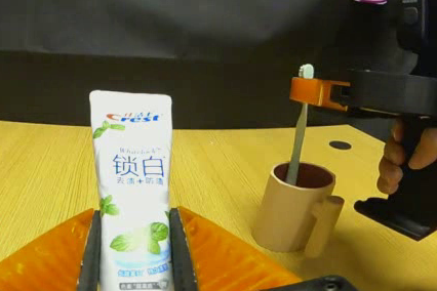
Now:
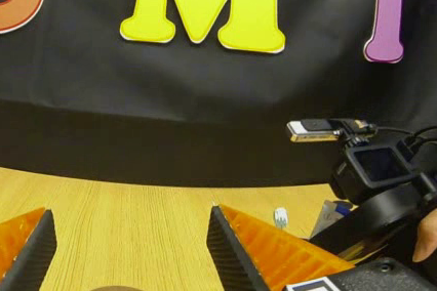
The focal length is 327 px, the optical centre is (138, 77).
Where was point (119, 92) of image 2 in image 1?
[112, 36]
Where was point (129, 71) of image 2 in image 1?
[121, 13]
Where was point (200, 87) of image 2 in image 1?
[190, 26]
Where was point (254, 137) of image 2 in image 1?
[247, 73]
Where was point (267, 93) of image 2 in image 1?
[257, 31]
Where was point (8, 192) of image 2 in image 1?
[8, 141]
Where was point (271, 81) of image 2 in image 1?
[260, 19]
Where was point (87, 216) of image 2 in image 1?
[87, 162]
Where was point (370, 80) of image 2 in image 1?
[358, 18]
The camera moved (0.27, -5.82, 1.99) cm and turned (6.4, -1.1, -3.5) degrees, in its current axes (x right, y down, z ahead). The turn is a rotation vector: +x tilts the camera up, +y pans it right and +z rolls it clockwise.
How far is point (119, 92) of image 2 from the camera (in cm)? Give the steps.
Match in image 1: (112, 36)
Lens distortion: too large to triangulate
Depth by eye ≈ 64.0 cm
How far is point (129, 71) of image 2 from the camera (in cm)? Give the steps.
Match in image 1: (121, 13)
Lens distortion: too large to triangulate
Depth by eye ≈ 64.3 cm
